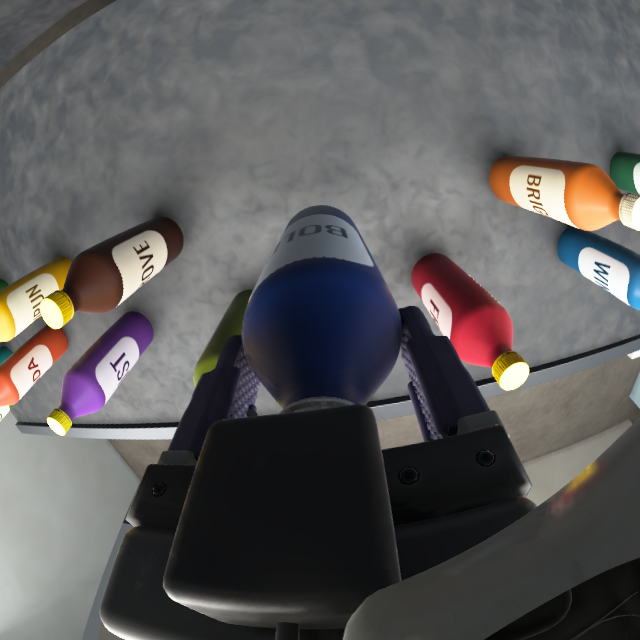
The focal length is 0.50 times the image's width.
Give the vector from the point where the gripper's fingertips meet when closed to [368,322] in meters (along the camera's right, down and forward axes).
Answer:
(0.015, -0.011, -0.040)

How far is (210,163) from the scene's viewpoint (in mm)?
401

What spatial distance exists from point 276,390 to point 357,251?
0.081m

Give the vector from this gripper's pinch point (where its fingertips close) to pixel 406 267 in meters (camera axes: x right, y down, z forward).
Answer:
(0.129, -0.092, 0.316)

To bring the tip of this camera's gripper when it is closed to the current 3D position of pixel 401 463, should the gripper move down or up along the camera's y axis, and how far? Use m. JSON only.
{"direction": "down", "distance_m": 0.019}

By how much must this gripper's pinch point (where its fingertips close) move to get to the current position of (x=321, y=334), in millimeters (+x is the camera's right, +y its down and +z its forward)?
(-2, -7, -49)

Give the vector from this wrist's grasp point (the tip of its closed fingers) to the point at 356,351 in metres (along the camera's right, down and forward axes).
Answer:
(0.010, -0.002, -0.049)

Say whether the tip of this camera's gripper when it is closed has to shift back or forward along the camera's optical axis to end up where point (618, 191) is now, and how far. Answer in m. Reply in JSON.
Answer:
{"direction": "forward", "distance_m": 0.036}

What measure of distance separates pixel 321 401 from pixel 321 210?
203 millimetres

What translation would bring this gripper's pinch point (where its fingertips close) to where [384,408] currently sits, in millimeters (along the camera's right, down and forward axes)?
(119, 154, 425)

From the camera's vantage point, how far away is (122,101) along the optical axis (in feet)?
1.129

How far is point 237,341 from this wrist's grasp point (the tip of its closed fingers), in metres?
0.043

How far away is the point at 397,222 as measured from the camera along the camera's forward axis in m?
0.441

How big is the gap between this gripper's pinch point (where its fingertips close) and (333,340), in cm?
5.0

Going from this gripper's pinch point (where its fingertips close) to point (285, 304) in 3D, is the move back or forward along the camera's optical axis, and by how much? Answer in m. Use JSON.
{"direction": "back", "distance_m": 0.039}

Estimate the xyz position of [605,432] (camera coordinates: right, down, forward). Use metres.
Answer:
(2.476, 0.976, 1.891)

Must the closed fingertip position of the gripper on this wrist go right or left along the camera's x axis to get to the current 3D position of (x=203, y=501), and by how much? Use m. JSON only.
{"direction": "left", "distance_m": 0.020}

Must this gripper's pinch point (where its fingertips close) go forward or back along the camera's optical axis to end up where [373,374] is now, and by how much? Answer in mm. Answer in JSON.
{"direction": "back", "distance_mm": 44}

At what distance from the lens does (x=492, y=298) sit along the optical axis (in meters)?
0.313

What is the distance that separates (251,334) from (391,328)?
0.056 metres
